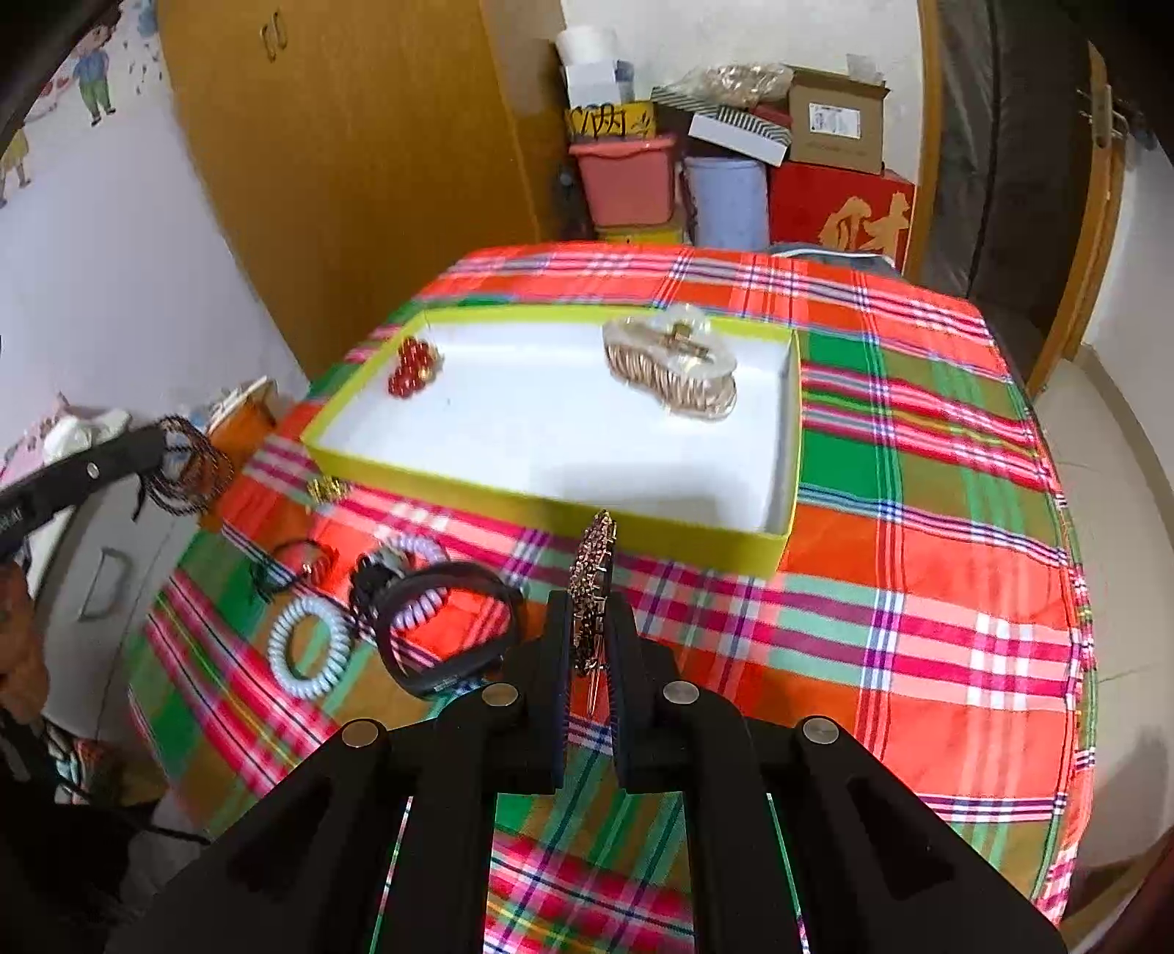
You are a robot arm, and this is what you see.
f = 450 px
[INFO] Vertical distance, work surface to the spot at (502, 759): 98 millimeters
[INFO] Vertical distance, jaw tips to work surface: 51 millimeters
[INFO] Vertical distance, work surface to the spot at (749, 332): 25 millimeters
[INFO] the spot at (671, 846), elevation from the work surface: 0 millimeters
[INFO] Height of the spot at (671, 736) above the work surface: 90 millimeters
